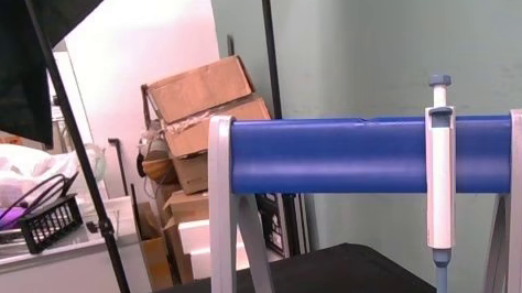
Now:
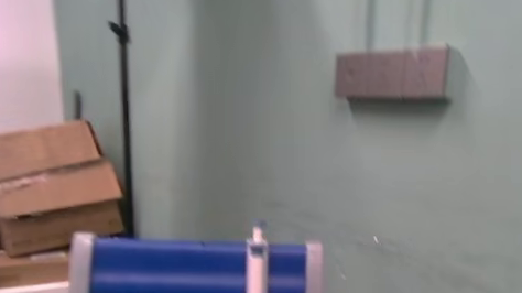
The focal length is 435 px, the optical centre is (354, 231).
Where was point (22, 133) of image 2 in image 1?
[185, 75]
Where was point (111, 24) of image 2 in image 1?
out of view
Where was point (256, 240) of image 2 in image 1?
[437, 106]
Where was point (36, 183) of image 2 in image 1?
[200, 122]
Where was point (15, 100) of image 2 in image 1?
[181, 53]
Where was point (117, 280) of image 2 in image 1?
[261, 172]
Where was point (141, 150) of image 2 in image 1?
[289, 80]
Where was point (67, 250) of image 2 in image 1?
hidden
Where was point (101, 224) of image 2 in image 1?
hidden
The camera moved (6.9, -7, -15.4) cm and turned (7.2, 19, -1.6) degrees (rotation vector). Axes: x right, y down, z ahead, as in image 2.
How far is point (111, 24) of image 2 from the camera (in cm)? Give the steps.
In image 1: out of view, so can't triangulate
Estimated depth ~ 103.8 cm
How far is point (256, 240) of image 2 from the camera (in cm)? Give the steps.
In image 1: (437, 106)
Lens distortion: small
With the camera's turn undone = (437, 106) rotated by (-7.2, -19, 1.6) degrees = (293, 165)
Parallax in y = 165 - 240 = -75 px
Pixels from centre = 165 - 231 = -66 px
Depth = (focal length * move down - pixels from centre * move ahead) / parallax = (435 * (-7) - (-66) * (-15.4)) / (-75) = (-3045 - 1016.4) / (-75) = -4061.4 / (-75) = 54.2 cm
